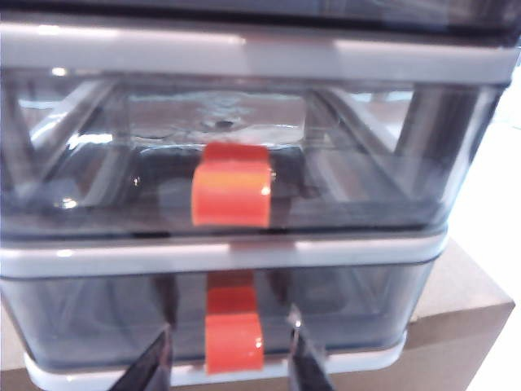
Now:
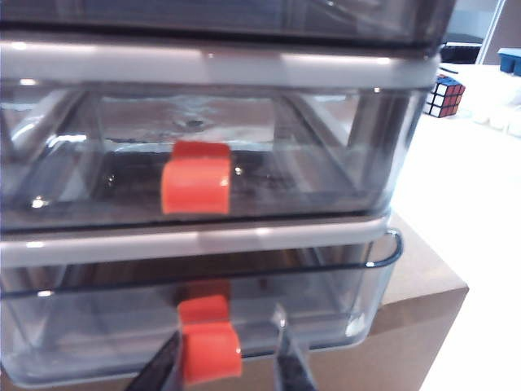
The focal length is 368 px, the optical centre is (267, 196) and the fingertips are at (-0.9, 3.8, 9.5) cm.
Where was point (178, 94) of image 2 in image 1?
[210, 89]
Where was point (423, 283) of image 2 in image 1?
[465, 297]
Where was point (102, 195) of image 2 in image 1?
[127, 200]
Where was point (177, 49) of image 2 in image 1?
[212, 34]
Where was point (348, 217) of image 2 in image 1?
[398, 233]
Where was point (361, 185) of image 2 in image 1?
[414, 196]
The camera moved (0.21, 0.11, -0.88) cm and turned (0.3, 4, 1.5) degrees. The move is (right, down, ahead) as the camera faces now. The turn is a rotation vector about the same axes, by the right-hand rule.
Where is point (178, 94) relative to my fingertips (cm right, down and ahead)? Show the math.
Same point in image 1: (210, 89)
Lens distortion: small
Corrected for the turn = (210, 89) rotated by (-0.3, -4, -1.5) degrees = (181, 92)
Parallax in x = 181 − 178 = 3 px, too small to triangulate
Estimated depth ≈ 9.1 cm
Right of the camera = (x − centre x) × depth / focal length = (178 − 267) × 9.1 / 368 = -2.2 cm
Down from the camera = (y − centre y) × depth / focal length = (94 − 196) × 9.1 / 368 = -2.5 cm
Offset = (right, down, depth) − fingertips = (-2.2, -2.5, 9.1) − (-0.9, 3.8, 9.5) = (-1.3, -6.3, -0.4) cm
Between the fingers? no
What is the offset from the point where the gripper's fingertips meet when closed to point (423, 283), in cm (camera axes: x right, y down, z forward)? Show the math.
Same point in image 1: (465, 297)
Lens distortion: small
Corrected for the turn = (465, 297) rotated by (-0.3, -4, -1.5) degrees = (436, 291)
Parallax in x = 436 − 423 = 13 px
Pixels from centre = 436 − 267 = 169 px
Depth = (focal length × move right − pixels from centre × move ahead) / parallax = (368 × 0.21 − 169 × (-0.88)) / 13 = (77.28 − (-148.72)) / 13 = 226 / 13 = 17.4 cm
Right of the camera = (x − centre x) × depth / focal length = (423 − 267) × 17.4 / 368 = 7.4 cm
Down from the camera = (y − centre y) × depth / focal length = (283 − 196) × 17.4 / 368 = 4.1 cm
Offset = (right, down, depth) − fingertips = (7.4, 4.1, 17.4) − (-0.9, 3.8, 9.5) = (8.3, 0.3, 7.9) cm
Between the fingers? no
